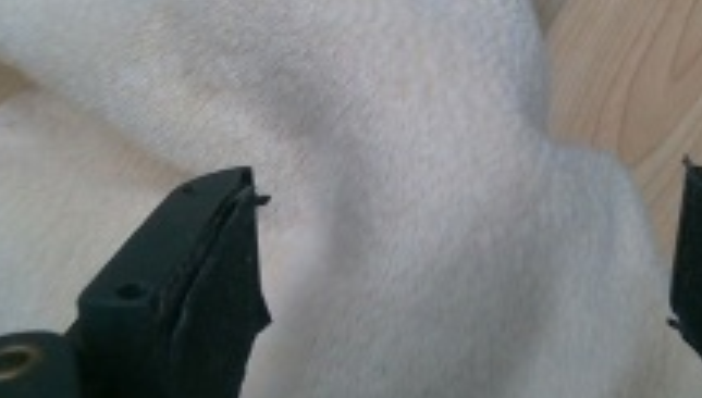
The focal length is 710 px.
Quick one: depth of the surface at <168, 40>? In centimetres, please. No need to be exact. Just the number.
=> 19
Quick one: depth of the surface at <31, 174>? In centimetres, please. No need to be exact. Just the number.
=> 22
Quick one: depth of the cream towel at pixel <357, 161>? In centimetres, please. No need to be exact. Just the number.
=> 18
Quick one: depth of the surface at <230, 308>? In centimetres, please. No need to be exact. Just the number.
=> 9
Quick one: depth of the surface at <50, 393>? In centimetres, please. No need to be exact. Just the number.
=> 6
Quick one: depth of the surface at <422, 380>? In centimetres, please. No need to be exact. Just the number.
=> 17
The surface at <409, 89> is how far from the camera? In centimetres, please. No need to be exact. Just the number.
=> 17
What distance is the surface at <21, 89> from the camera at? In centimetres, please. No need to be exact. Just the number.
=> 25
